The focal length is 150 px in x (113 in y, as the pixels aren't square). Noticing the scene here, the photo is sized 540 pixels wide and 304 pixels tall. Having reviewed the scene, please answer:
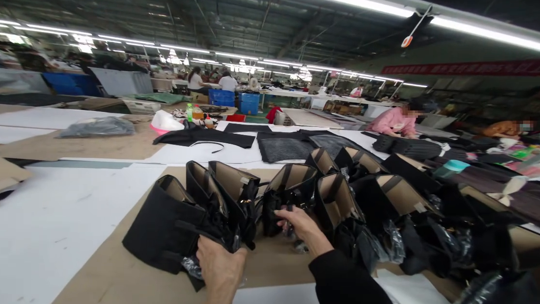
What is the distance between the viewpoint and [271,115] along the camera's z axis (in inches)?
100.72

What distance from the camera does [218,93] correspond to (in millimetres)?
3661

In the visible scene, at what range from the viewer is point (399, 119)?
6.403 ft

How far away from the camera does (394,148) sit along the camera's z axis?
1250 mm

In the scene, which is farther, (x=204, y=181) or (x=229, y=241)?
(x=204, y=181)

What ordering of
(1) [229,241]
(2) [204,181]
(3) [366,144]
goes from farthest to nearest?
(3) [366,144], (2) [204,181], (1) [229,241]

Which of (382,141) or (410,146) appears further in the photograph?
(382,141)

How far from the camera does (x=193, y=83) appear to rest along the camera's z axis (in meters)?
4.240

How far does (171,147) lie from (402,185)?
1.176m

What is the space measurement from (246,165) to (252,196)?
1.418 ft

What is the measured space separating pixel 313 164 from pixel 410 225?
1.121 feet

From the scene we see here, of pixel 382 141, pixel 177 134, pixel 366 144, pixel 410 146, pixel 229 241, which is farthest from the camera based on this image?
pixel 366 144

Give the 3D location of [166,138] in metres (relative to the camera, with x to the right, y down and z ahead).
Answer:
(-0.671, -0.118, 0.947)

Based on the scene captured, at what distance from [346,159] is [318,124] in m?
1.269

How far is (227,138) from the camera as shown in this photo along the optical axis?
112.4 centimetres

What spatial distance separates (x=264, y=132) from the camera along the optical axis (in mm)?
1344

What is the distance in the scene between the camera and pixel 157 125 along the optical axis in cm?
105.0

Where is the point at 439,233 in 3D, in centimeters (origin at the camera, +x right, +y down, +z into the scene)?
(47.0, 30.0, 42.5)

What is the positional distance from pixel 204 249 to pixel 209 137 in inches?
37.68

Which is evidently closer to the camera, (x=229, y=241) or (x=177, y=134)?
(x=229, y=241)

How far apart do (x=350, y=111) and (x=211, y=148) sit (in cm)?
814.7

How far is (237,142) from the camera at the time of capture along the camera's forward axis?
1.093 meters

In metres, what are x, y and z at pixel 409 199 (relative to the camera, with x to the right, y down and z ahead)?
(0.481, 0.217, 0.528)
